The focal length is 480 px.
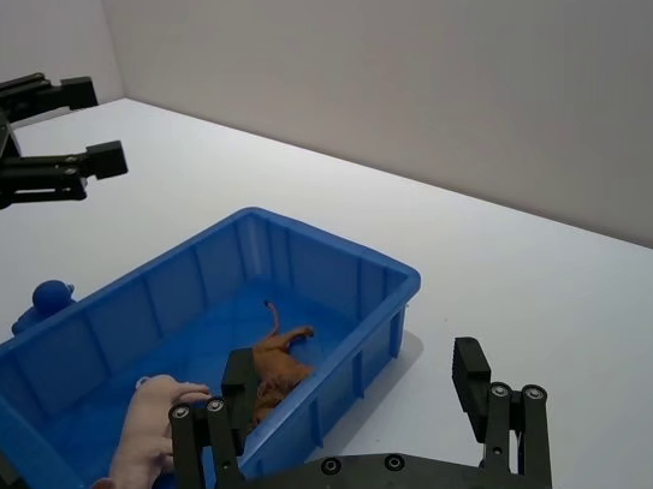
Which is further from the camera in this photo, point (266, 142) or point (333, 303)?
point (266, 142)

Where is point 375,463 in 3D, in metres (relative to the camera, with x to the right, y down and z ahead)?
(0.012, 0.052, 0.112)

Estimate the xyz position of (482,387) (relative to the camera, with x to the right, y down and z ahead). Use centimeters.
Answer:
(5.1, 4.7, 15.3)

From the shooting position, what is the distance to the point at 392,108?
59.4 cm

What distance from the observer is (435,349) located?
1.233 ft

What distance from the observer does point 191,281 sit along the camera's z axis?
38.8 cm

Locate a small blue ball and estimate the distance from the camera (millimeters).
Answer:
(45, 298), 381 millimeters

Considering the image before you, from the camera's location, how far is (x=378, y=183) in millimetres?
603

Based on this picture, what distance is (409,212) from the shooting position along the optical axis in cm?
54.7

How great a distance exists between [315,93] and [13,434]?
53.1 cm

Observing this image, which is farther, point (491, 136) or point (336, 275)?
point (491, 136)

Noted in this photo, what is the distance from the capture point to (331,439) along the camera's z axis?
31.2cm

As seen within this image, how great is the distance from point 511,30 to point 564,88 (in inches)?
3.10

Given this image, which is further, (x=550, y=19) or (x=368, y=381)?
(x=550, y=19)

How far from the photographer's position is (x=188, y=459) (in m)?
0.134

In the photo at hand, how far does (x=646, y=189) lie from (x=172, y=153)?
0.601m

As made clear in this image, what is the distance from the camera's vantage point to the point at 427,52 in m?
0.531

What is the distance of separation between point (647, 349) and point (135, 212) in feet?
1.765
